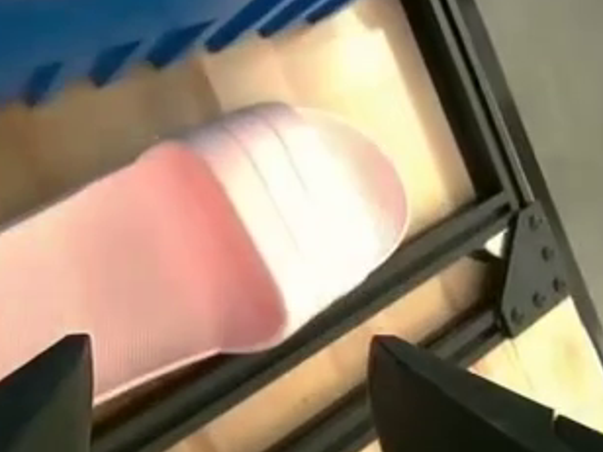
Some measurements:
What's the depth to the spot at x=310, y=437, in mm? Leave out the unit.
308
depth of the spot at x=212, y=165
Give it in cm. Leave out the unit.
25.0
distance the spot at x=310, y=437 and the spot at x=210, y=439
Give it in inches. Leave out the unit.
2.0
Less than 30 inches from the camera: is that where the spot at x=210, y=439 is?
Yes
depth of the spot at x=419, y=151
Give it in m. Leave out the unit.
0.391
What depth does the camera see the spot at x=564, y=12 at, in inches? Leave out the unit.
79.2
